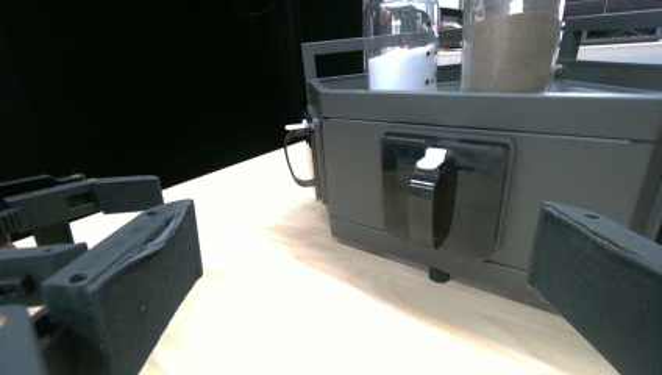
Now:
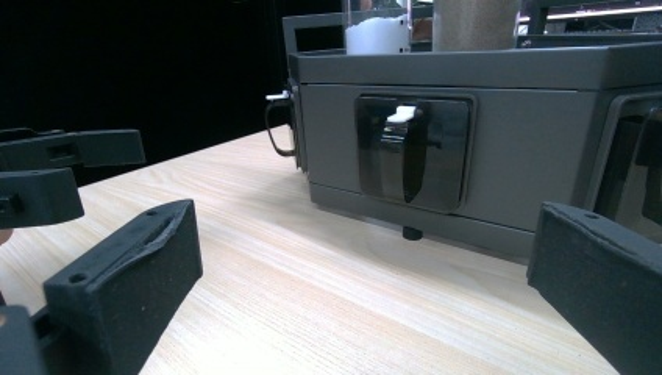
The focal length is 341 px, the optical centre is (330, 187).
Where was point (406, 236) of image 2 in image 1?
[433, 278]
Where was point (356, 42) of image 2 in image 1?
[380, 76]
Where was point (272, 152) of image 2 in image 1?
[290, 179]
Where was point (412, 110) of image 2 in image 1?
[443, 153]
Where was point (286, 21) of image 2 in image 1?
[305, 47]
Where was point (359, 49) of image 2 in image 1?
[384, 83]
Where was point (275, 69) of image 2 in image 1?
[291, 82]
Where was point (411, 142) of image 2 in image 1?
[441, 187]
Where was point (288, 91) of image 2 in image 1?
[307, 121]
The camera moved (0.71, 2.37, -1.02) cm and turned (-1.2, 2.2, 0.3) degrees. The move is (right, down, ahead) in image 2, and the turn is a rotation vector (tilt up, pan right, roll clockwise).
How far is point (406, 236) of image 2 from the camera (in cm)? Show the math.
Same point in image 1: (433, 278)
Lens distortion: small
Corrected for the turn = (433, 278) rotated by (1.2, -2.2, -0.3) degrees = (419, 269)
Parallax in y = 269 − 236 = 33 px
Pixels from centre = 269 − 187 = 82 px
Depth = (focal length × move down − pixels from centre × move ahead) ÷ parallax = (341 × 2.37 − 82 × (-1.02)) ÷ 33 = (808.17 − (-83.64)) ÷ 33 = 891.81 ÷ 33 = 27.0 cm
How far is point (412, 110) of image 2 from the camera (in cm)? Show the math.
Same point in image 1: (443, 153)
Lens distortion: small
Corrected for the turn = (443, 153) rotated by (1.2, -2.2, -0.3) degrees = (429, 146)
Parallax in y = 146 − 110 = 36 px
Pixels from centre = 146 − 187 = -41 px
Depth = (focal length × move down − pixels from centre × move ahead) ÷ parallax = (341 × 2.37 − (-41) × (-1.02)) ÷ 36 = (808.17 − 41.82) ÷ 36 = 766.35 ÷ 36 = 21.3 cm
